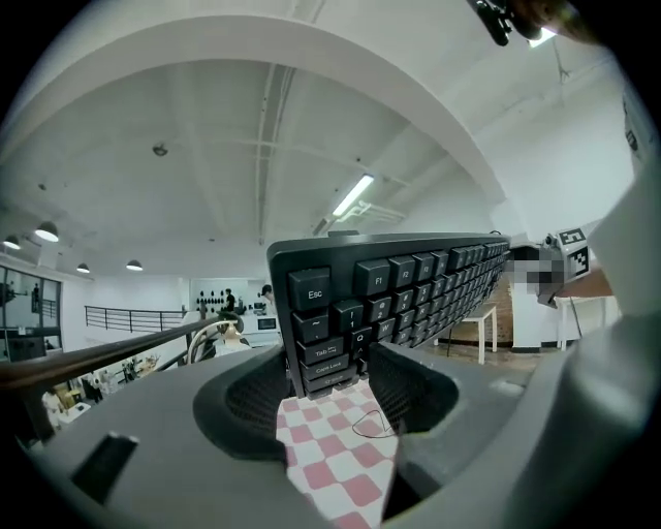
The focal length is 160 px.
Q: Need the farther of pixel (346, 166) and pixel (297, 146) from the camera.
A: Pixel (346, 166).
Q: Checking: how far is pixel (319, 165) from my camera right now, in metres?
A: 2.58 m.
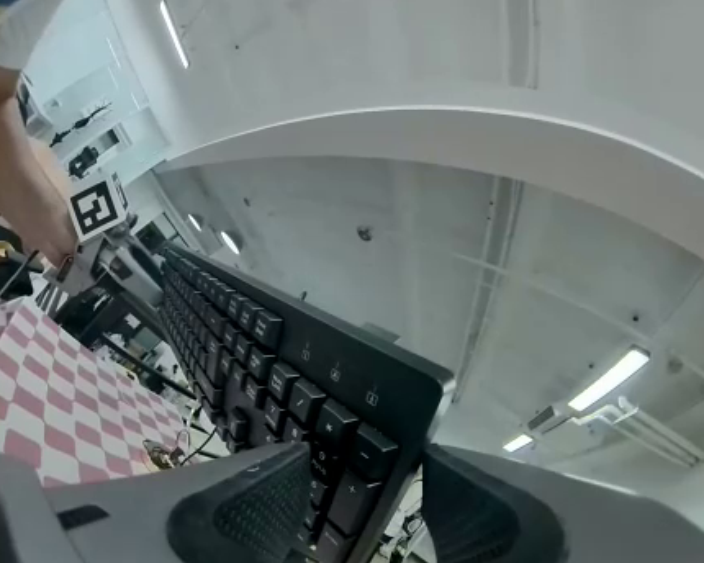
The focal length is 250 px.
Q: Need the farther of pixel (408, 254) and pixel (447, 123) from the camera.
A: Pixel (408, 254).
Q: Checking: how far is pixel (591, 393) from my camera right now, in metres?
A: 1.64 m.
